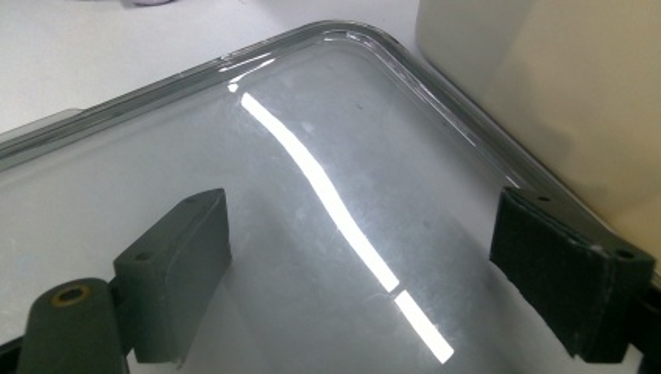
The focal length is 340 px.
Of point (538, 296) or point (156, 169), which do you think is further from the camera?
point (156, 169)

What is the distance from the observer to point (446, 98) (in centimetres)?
13.4

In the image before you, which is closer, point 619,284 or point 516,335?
point 619,284

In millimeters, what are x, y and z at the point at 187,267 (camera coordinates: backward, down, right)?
(-61, 15, -26)

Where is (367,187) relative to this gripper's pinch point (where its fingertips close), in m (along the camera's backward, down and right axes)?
(-0.005, -0.006, 0.004)

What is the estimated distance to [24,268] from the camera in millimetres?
101

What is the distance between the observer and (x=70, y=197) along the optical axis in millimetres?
113

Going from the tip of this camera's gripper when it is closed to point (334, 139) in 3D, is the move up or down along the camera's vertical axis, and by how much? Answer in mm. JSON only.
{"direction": "up", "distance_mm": 24}

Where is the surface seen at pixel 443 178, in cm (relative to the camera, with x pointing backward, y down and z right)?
(-11.9, -0.3, 4.0)

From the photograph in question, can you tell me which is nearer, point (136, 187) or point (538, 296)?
point (538, 296)

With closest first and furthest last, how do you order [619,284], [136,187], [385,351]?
[619,284] < [385,351] < [136,187]

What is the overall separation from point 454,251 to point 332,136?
5.9 centimetres

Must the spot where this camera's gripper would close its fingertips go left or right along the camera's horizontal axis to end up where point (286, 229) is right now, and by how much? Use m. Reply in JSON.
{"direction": "left", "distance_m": 0.023}

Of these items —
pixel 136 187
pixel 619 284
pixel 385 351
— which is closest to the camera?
pixel 619 284

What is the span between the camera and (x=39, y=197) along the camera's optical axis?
11.3 centimetres

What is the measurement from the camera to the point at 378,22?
161 mm

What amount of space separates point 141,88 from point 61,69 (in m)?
0.039

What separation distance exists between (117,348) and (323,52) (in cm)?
13.4

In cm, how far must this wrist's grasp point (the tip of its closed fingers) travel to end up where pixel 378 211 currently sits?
0.7

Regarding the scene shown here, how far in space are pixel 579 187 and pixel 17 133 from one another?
201 mm

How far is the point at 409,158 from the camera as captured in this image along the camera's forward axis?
12.3cm

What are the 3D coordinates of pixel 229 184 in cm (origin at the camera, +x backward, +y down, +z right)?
(-11.7, -0.1, -3.4)

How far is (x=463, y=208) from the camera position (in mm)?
114

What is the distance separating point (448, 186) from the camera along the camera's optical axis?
0.118 metres

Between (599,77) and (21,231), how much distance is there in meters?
0.176

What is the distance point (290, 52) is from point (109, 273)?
10.8 cm

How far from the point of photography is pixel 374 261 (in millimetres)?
105
